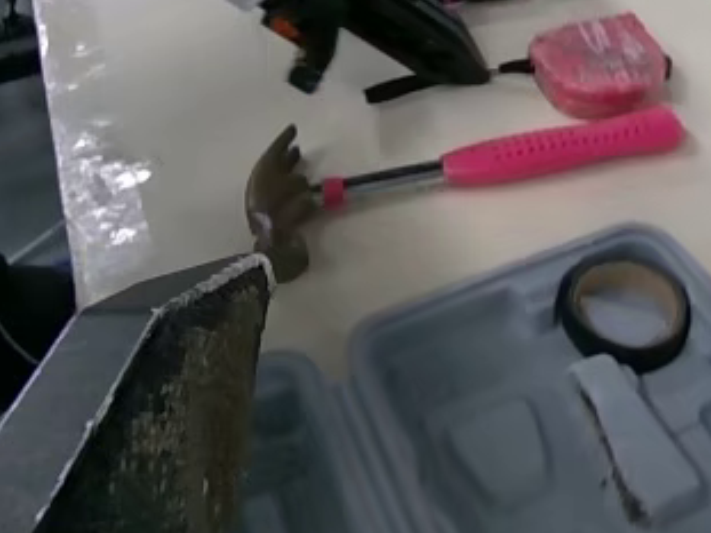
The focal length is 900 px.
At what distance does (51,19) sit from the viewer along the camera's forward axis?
1.652ft

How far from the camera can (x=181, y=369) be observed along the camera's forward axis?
0.260 ft

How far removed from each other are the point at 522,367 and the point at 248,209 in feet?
0.426

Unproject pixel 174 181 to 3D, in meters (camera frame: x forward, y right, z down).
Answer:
(0.386, -0.074, -0.036)

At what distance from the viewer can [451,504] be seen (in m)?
0.254

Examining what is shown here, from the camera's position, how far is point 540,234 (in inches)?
13.18

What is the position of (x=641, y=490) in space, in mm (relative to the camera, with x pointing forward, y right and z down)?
(244, 80, 63)

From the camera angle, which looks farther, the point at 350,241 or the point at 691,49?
the point at 691,49

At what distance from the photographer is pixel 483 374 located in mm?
285

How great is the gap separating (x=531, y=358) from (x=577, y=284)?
30 mm

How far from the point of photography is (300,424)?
0.915 feet

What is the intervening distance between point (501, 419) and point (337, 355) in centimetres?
6.4

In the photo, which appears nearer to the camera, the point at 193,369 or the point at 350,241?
the point at 193,369

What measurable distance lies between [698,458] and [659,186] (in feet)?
0.428

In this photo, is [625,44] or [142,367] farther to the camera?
[625,44]

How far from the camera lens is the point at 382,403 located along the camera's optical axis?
10.96 inches

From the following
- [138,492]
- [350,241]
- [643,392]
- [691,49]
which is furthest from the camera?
[691,49]

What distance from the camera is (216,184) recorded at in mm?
382

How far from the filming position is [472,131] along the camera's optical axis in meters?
0.381

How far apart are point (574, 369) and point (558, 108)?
148mm

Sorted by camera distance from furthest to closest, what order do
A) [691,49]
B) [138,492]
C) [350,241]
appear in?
[691,49], [350,241], [138,492]

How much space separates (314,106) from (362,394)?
0.568 feet

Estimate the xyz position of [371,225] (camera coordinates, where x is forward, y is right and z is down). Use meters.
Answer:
(0.350, 0.007, -0.016)
